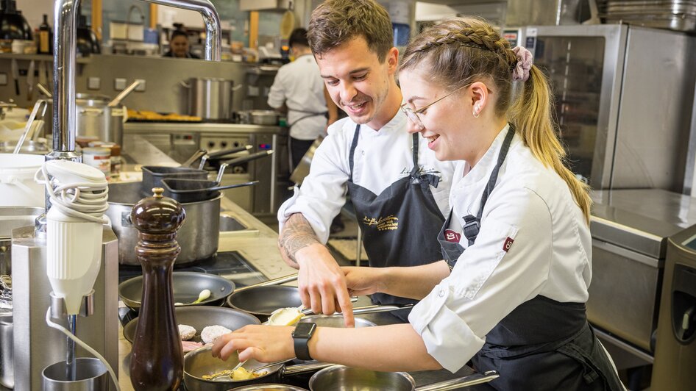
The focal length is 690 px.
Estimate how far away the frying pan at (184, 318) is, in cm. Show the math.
Edges: (126, 324), (261, 323)
Physical size ≈ 28.1 cm
Size in the image = √((261 - 126)² + (324 - 323)²) = 135 px
Depth = focal length × physical size / size in the image = 690 × 28.1 / 135 = 143.6 cm
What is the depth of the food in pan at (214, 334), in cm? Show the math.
Edges: (202, 340), (226, 327)
Physical size ≈ 5.5 cm
Size in the image = √((226 - 202)² + (340 - 327)²) = 27 px
Depth = focal length × physical size / size in the image = 690 × 5.5 / 27 = 140.6 cm
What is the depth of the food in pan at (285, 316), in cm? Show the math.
Edges: (269, 316), (302, 316)
Physical size ≈ 6.8 cm
Size in the image = 302 - 269 = 33 px
Depth = focal length × physical size / size in the image = 690 × 6.8 / 33 = 142.2 cm
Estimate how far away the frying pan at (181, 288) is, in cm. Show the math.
Edges: (118, 292), (235, 285)
Physical size ≈ 28.6 cm
Size in the image = √((235 - 118)² + (292 - 285)²) = 117 px
Depth = focal length × physical size / size in the image = 690 × 28.6 / 117 = 168.7 cm
